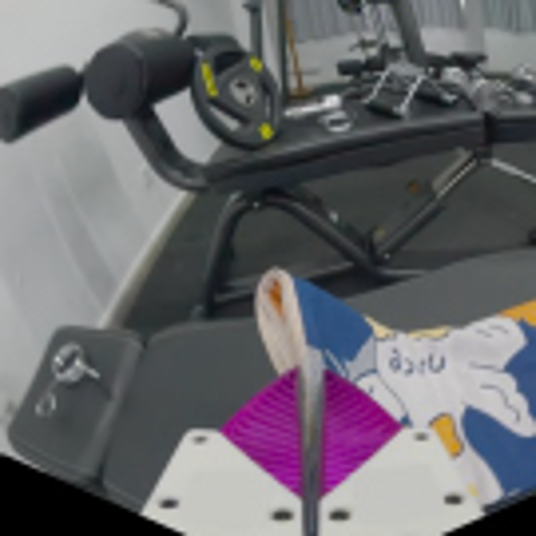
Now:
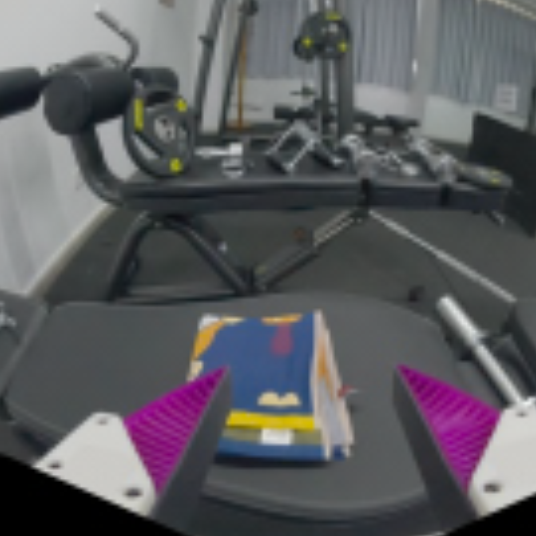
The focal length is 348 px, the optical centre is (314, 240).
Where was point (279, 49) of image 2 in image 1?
[323, 8]
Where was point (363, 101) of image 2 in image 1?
[420, 44]
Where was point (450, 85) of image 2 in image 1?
[501, 16]
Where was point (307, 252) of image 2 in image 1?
[432, 205]
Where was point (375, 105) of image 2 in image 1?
[436, 46]
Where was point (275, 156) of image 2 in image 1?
[379, 103]
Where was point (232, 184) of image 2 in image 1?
[341, 140]
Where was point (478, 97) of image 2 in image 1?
[531, 24]
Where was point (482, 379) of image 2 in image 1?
out of view
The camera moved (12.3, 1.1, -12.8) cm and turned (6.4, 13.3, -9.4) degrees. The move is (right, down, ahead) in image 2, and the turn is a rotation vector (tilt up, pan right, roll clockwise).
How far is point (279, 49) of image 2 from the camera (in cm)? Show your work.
Match in image 1: (323, 8)
Lens distortion: too large to triangulate
Depth by eye: about 404.5 cm
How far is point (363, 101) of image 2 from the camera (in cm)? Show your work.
Match in image 1: (420, 44)
Lens distortion: too large to triangulate
Depth by eye: about 454.5 cm
